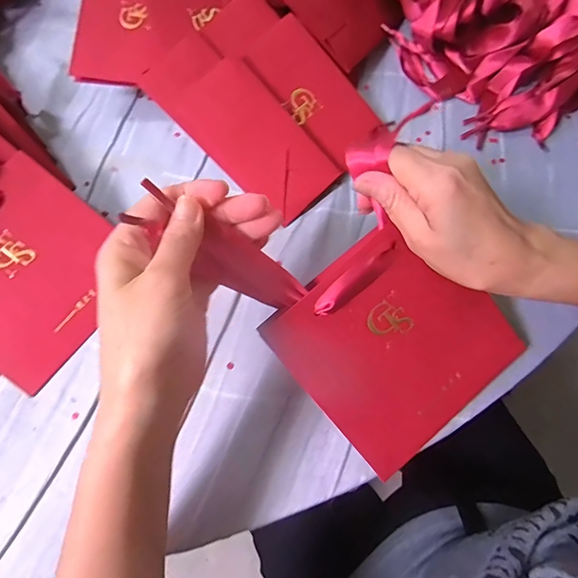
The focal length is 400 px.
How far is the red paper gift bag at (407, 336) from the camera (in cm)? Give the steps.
Edge pixels: (333, 423), (485, 292)
Physical span ≈ 13.5 cm
Span in pixels = √((485 - 333)² + (423 - 292)²) = 201 px
Distance = focal length · physical span / span in pixels = 400 · 13.5 / 201 = 26.9 cm
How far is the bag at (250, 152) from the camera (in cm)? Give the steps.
Edge pixels: (198, 79), (312, 201)
Physical span ≈ 14.5 cm
Span in pixels = √((312 - 198)² + (201 - 79)²) = 167 px
Distance = focal length · physical span / span in pixels = 400 · 14.5 / 167 = 34.7 cm
